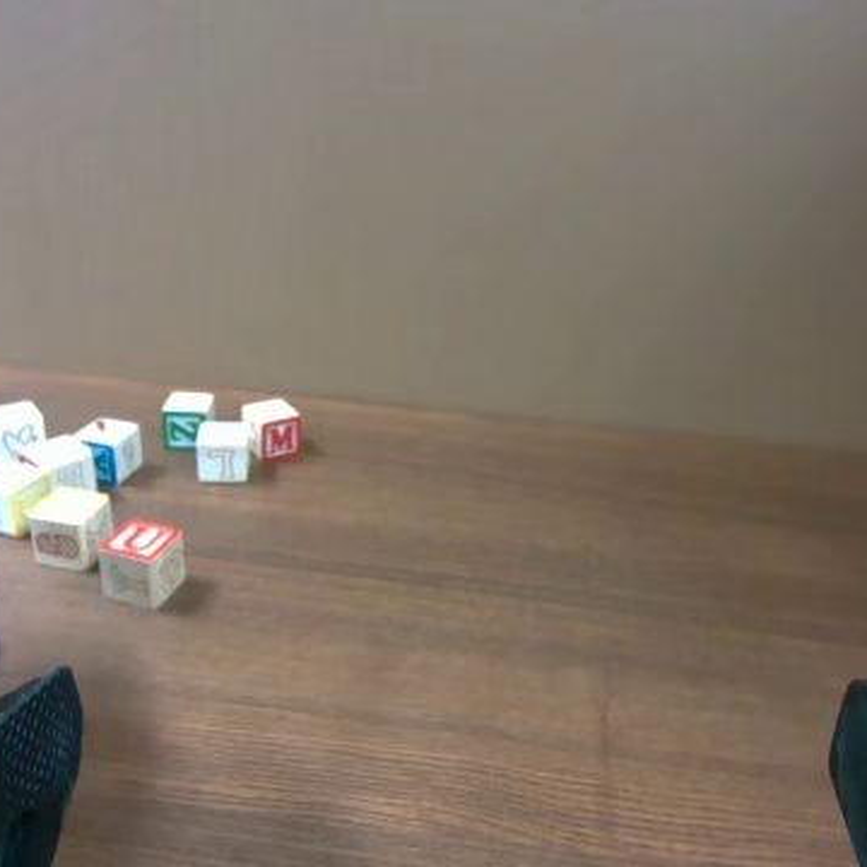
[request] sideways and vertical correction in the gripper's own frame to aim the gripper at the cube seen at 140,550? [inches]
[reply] 6.2 in to the left, then 5.5 in down.
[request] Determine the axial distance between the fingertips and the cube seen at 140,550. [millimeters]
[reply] Approximately 250 mm.
